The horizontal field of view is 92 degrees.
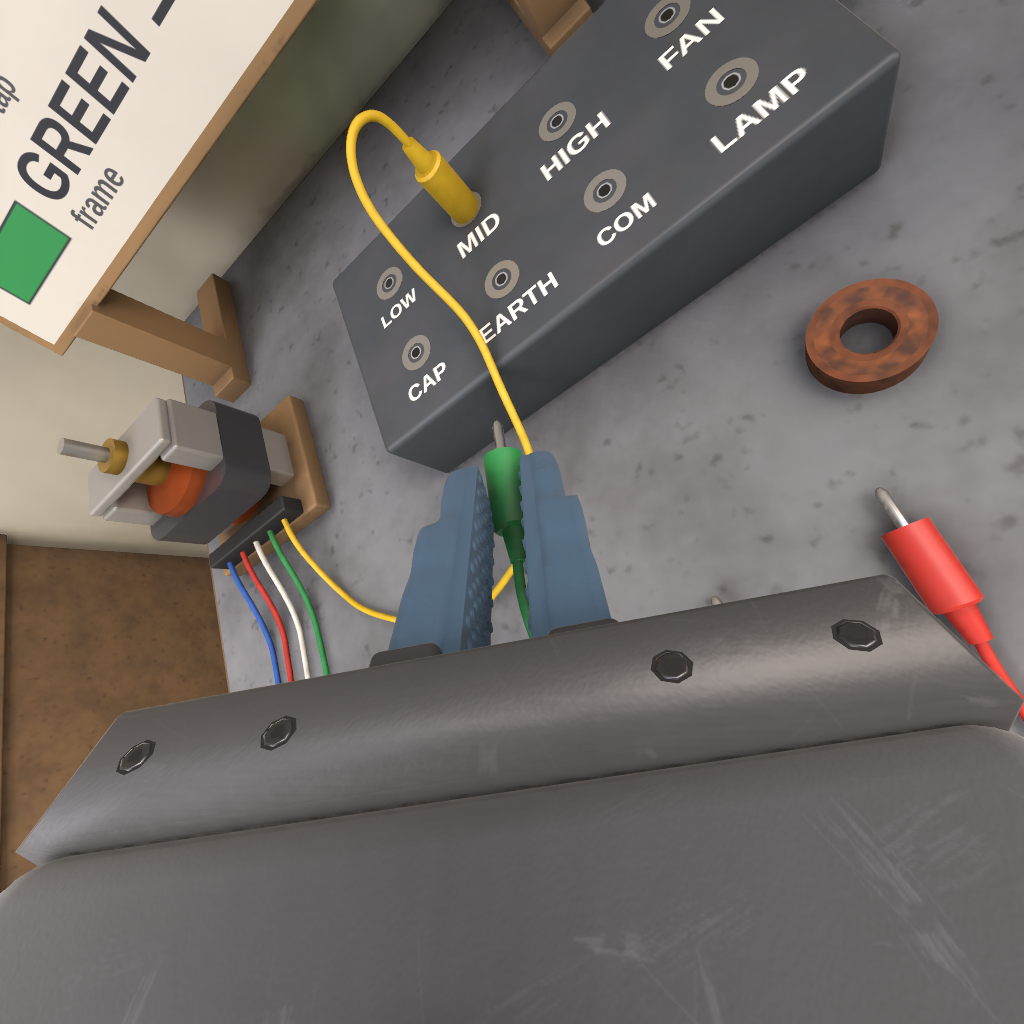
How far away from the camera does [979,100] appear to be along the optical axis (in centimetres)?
16.2

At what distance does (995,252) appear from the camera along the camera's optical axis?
0.504 feet

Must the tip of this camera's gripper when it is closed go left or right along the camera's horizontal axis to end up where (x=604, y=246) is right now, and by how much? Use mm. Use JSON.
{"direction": "right", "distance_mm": 35}

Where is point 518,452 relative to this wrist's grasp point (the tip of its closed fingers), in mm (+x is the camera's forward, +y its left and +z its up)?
(4, -4, 12)

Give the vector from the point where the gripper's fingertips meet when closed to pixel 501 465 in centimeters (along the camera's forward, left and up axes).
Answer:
(0.0, 0.1, 0.7)

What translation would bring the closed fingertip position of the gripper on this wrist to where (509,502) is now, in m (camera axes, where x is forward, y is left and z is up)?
(-0.005, -0.001, -0.005)

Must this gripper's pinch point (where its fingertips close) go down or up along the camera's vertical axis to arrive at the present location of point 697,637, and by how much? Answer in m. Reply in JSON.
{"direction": "down", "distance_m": 0.023}

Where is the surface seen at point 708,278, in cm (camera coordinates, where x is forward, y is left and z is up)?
(18.9, -7.6, 9.1)

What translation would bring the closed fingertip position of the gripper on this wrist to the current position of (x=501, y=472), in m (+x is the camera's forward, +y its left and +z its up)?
(-0.001, 0.001, 0.005)

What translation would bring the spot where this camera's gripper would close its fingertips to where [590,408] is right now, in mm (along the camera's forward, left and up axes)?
(64, -37, 38)

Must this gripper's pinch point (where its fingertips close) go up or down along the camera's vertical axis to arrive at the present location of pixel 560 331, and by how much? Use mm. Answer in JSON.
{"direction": "up", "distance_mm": 61}

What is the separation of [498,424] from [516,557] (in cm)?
4.7

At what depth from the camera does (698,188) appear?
159 millimetres

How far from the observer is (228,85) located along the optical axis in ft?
0.736

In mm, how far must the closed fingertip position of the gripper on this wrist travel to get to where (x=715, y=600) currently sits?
85

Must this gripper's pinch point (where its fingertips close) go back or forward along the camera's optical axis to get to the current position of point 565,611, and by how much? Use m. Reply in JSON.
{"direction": "back", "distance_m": 0.066}

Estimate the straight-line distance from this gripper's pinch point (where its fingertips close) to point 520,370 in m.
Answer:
0.067

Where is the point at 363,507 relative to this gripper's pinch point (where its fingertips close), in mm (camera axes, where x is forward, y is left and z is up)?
(128, 84, -5)
